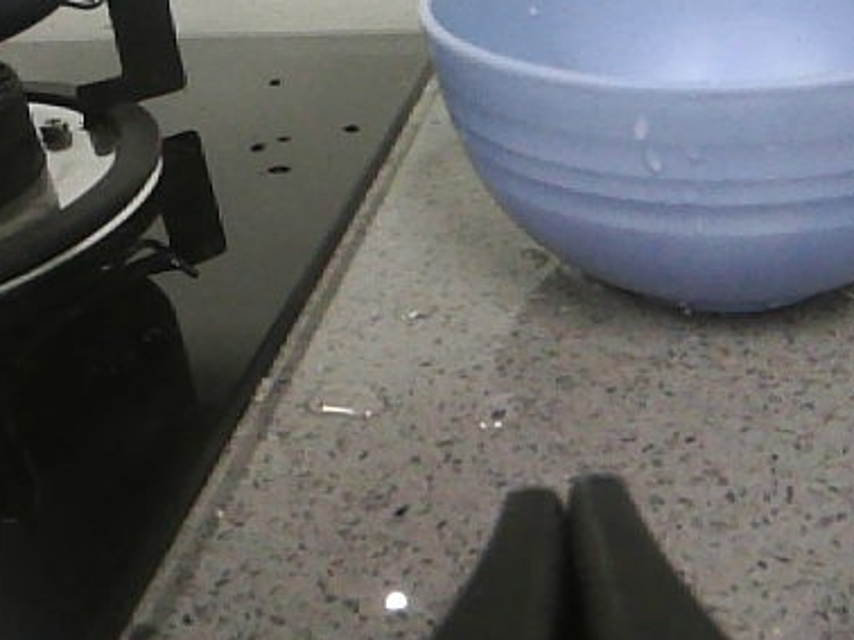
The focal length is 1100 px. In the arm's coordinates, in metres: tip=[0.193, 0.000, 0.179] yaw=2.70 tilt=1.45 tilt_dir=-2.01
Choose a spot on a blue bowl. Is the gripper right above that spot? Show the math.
Blue bowl: at (744, 109)
Spot straight below the gripper: below the picture
Gap right in the picture ≈ 0.034 m
Gap up in the picture ≈ 0.103 m
Picture right, in the arm's axes = (cos(yaw), sin(yaw)) = (cos(2.70), sin(2.70)) = (-0.904, 0.427)
Picture up, in the arm's axes = (-sin(yaw), cos(yaw)) = (-0.427, -0.904)
Move = gap right × picture right + gap up × picture up = 0.034 × (-0.904, 0.427) + 0.103 × (-0.427, -0.904) = (-0.075, -0.079) m
Goal = tip + move = (0.193, 0.000) + (-0.075, -0.079) = (0.118, -0.079) m
Distance to move = √((-0.075)² + (-0.079)²) = 0.109 m
Lined up (within 0.02 m)? 0.109 ≥ 0.02, so no
